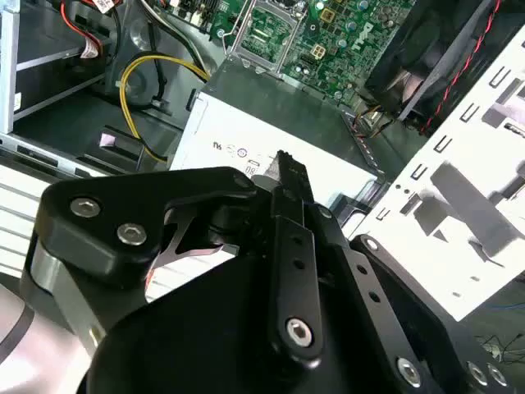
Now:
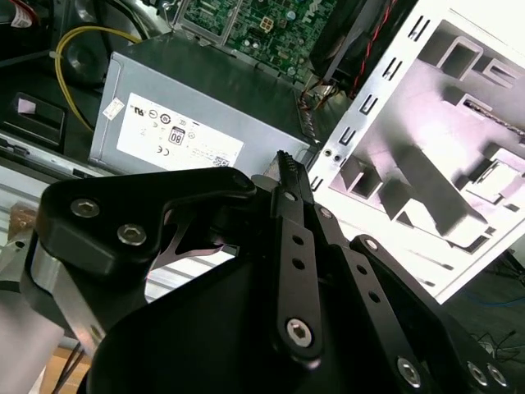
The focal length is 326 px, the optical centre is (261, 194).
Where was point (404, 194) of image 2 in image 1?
[440, 211]
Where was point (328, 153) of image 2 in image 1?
[398, 186]
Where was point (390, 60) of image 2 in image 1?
[468, 105]
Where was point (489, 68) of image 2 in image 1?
out of view
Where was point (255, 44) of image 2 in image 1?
[306, 70]
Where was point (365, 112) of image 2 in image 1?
[439, 150]
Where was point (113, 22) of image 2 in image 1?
[165, 47]
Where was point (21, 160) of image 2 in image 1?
hidden
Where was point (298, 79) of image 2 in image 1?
[343, 102]
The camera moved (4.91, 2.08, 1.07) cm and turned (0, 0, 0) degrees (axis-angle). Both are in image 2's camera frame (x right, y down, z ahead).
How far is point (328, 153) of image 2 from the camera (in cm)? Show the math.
Same point in image 1: (398, 186)
Lens distortion: small
With the camera's turn undone = (398, 186) rotated by (0, 0, 0) degrees = (398, 186)
Disparity in x = 398 − 328 = 70 px
Pixels from centre = 398 − 261 = 137 px
Depth = (focal length × move right − pixels from centre × move ahead) ÷ disparity = (326 × 4.91 − 137 × 1.07) ÷ 70 = (1600.66 − 146.59) ÷ 70 = 1454.07 ÷ 70 = 20.8 cm
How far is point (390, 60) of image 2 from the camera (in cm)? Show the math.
Same point in image 1: (468, 105)
Lens distortion: small
With the camera's turn undone = (468, 105) rotated by (0, 0, 0) degrees = (468, 105)
Disparity in x = 468 − 390 = 78 px
Pixels from centre = 468 − 261 = 207 px
Depth = (focal length × move right − pixels from centre × move ahead) ÷ disparity = (326 × 4.91 − 207 × 1.07) ÷ 78 = (1600.66 − 221.49) ÷ 78 = 1379.17 ÷ 78 = 17.7 cm
